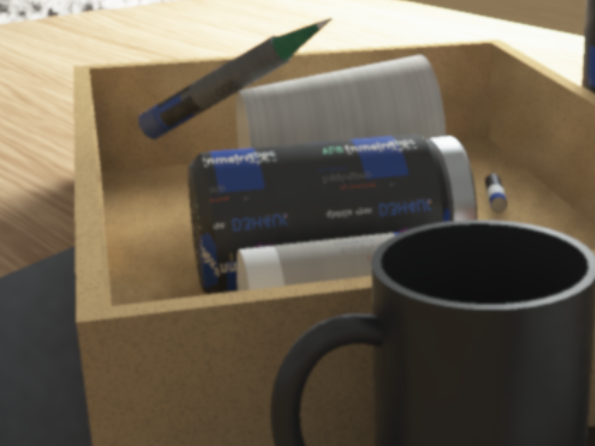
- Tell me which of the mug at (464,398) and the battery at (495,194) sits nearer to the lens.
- The mug
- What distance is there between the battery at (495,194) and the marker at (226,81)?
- Roughly 176 mm
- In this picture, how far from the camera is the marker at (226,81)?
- Roughly 669 mm
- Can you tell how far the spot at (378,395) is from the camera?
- Roughly 370 mm
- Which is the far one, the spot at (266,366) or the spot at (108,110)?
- The spot at (108,110)
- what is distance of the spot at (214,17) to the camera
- Roughly 1313 mm
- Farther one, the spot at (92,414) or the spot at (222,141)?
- The spot at (222,141)
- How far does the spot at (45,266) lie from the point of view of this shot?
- Roughly 637 mm
